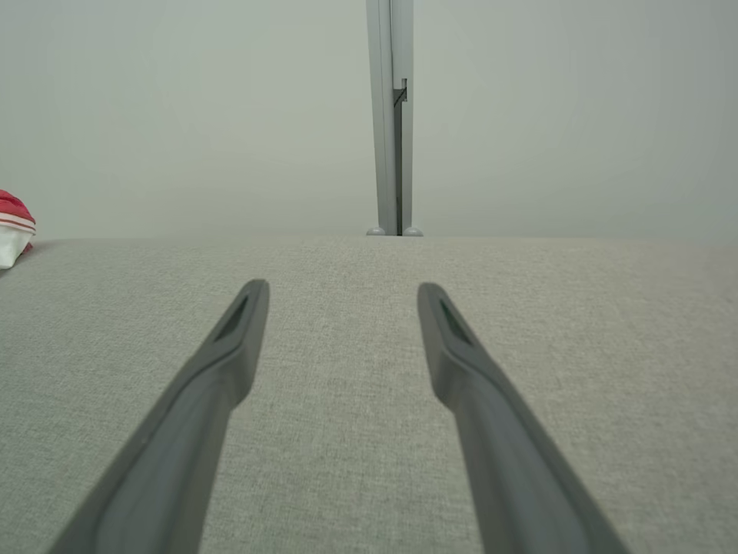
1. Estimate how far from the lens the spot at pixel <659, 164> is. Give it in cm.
59.6 cm or so.
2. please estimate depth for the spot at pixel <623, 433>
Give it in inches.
It's 7.8 in away.
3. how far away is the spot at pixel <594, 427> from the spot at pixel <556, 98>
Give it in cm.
I get 53.8 cm.
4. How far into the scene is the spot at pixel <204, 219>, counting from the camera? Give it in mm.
It's roughly 788 mm from the lens.
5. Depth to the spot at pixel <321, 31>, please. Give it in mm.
About 579 mm.
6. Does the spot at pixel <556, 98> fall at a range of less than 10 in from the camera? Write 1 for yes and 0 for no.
0
